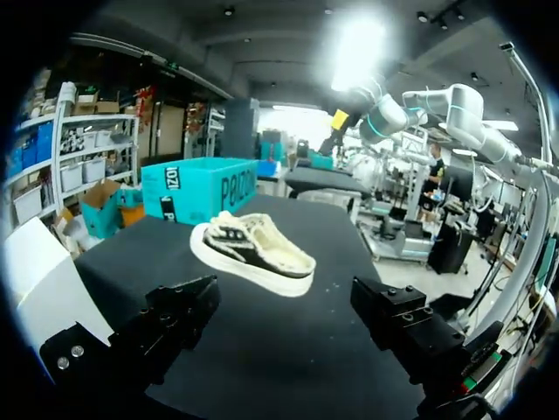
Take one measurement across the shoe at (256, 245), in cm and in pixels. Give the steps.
Real span ≈ 11.6 cm
Edges: (243, 277), (268, 216)
Span in the image = √((268 - 243)² + (277 - 216)²) = 66 px
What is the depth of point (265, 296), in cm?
27.4
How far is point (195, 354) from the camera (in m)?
0.153
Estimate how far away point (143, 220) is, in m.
0.450
